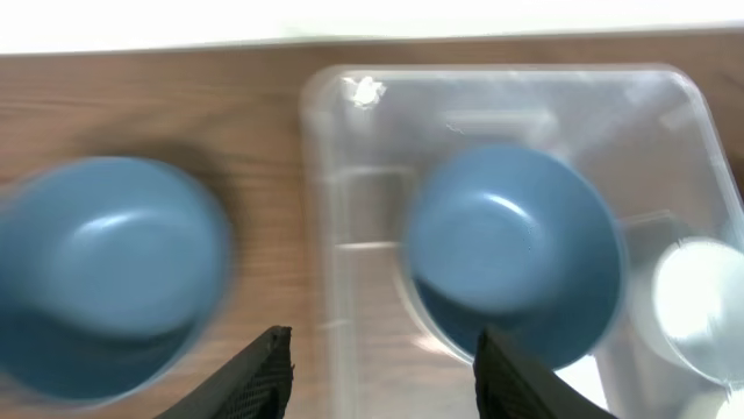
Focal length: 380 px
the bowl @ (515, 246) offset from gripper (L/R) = 12.2 cm to the right
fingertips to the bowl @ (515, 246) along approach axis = 20.8 cm
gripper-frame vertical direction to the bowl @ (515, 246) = down
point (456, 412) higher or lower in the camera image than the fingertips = lower
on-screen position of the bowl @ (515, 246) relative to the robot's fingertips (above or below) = above
